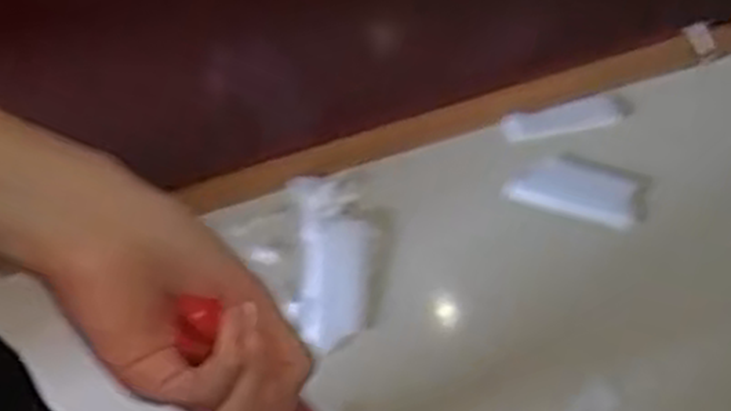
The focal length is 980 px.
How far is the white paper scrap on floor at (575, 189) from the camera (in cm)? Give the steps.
Edges: (507, 182), (643, 216)
Real size ≈ 23.1 cm
Apparent size = √((643 − 507)² + (216 − 182)²) = 140 px
Distance = focal length × real size ÷ apparent size = 980 × 23.1 ÷ 140 = 161.7 cm
